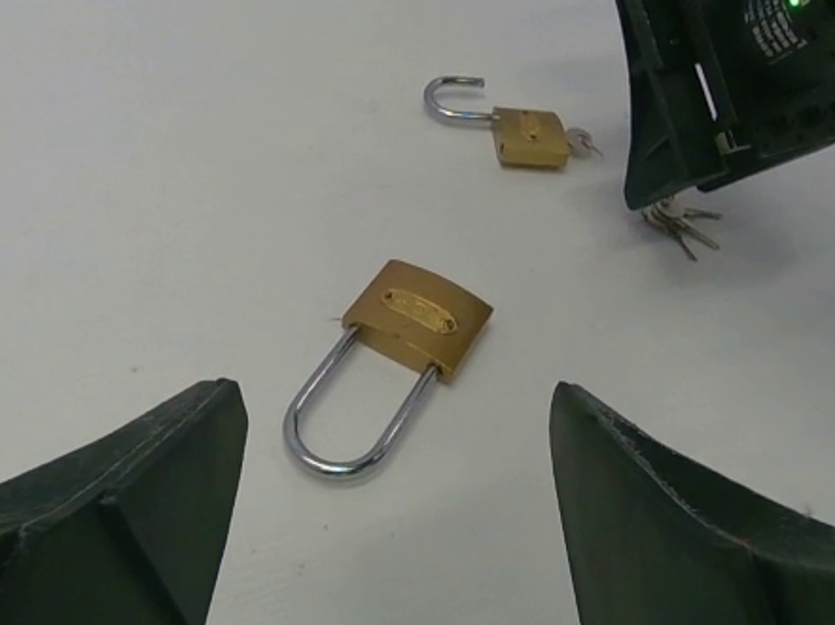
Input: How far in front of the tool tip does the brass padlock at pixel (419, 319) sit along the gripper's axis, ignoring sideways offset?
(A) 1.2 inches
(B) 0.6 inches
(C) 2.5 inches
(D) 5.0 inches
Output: D
